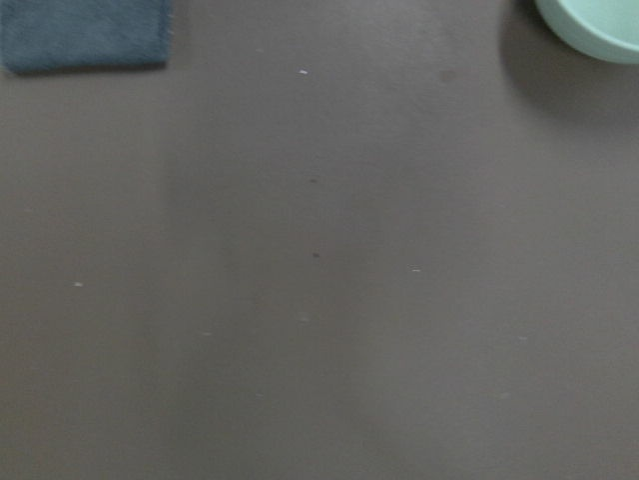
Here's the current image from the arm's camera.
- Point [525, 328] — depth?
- It's roughly 0.298m from the lens.
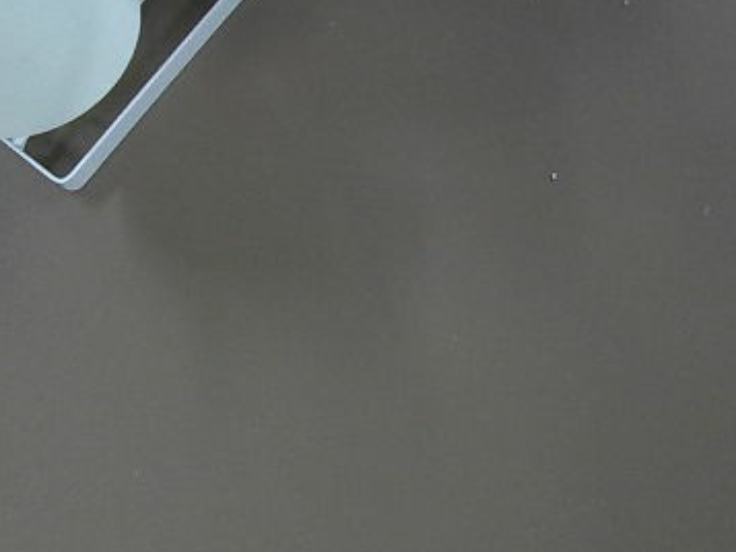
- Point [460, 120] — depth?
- It's roughly 0.374m from the lens.
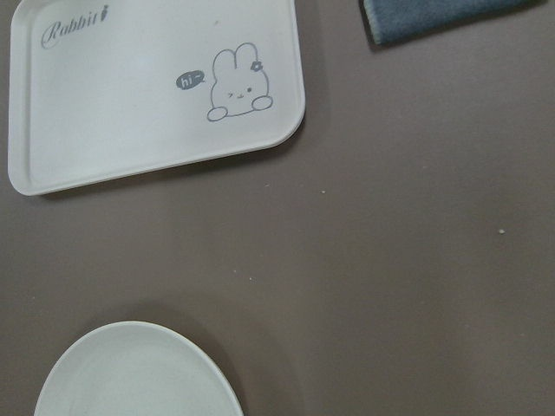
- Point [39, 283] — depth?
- It's roughly 0.385m from the lens.
